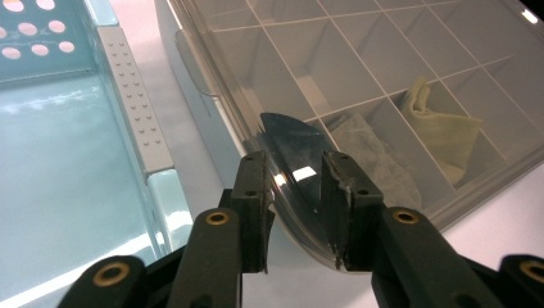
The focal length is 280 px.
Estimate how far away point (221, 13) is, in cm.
19.6
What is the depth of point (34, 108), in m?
0.18
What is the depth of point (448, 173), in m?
0.20
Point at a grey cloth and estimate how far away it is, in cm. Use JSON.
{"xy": [359, 144], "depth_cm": 17.2}
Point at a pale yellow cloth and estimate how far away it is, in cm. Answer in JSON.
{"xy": [447, 131], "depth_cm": 19.3}
